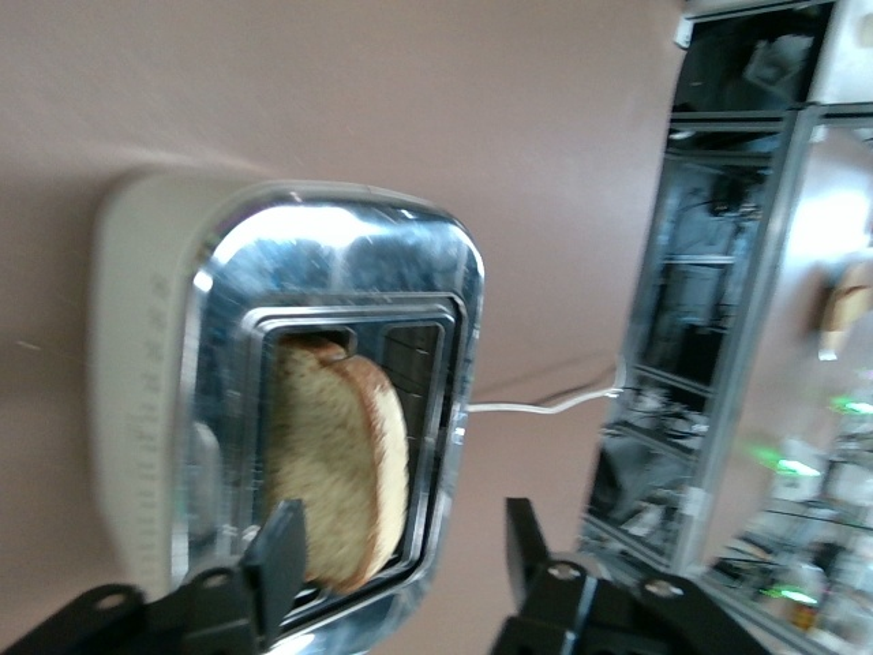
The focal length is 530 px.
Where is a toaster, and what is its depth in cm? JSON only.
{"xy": [216, 266], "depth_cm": 18.1}
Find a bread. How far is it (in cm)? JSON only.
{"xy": [337, 430], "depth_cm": 21.2}
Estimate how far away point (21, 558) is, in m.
0.326
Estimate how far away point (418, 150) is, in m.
0.442
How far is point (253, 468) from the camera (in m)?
0.212
